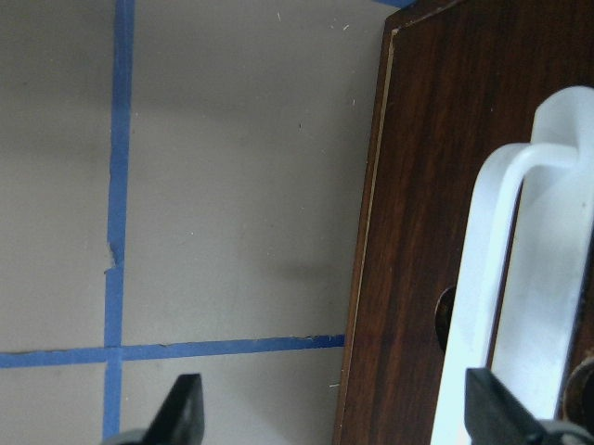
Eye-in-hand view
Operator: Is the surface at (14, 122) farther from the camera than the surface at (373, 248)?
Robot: nope
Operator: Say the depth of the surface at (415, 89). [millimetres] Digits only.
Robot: 258
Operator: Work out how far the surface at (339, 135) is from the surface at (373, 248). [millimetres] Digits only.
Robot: 81
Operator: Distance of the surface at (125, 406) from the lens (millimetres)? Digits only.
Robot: 276
